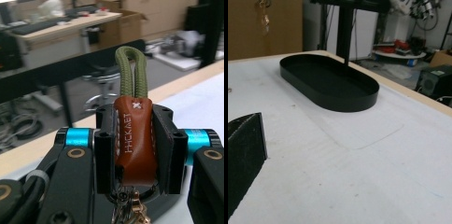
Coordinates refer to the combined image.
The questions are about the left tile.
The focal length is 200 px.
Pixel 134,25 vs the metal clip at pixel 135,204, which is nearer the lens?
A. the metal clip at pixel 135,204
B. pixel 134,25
A. the metal clip at pixel 135,204
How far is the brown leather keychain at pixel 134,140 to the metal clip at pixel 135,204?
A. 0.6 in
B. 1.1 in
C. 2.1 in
B. 1.1 in
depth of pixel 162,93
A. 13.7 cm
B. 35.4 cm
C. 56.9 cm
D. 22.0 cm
C. 56.9 cm
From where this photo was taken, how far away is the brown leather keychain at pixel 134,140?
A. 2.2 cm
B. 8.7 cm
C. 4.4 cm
B. 8.7 cm
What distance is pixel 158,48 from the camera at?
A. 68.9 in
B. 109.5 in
B. 109.5 in
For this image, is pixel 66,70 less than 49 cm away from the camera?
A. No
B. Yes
B. Yes
